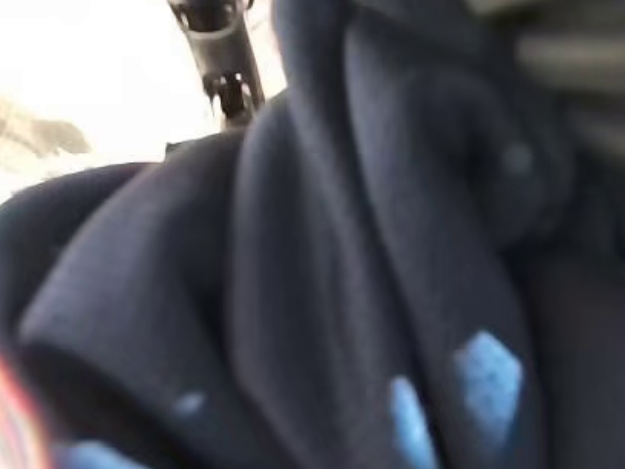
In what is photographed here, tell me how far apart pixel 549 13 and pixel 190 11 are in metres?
0.07

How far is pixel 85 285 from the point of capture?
5.4cm

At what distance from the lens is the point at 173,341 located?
0.166ft

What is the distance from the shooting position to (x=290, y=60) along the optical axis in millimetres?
61

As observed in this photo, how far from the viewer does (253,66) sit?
0.12 metres

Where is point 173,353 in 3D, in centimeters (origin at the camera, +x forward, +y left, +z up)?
(5.0, 1.4, -1.2)

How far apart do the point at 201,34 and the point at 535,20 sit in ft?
0.25

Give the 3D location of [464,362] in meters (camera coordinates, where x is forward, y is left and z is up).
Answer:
(0.048, -0.016, -0.013)

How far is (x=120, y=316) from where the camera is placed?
5.1 centimetres

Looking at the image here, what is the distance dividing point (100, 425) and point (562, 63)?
0.06 metres

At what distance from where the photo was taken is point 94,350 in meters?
0.05

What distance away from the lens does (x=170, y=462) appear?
0.05m

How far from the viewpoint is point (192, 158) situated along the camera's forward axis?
0.06 meters

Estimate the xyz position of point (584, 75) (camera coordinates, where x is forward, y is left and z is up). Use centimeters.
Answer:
(5.3, -3.0, 1.7)

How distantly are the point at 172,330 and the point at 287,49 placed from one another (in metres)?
0.04

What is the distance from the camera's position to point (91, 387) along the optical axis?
0.05 meters
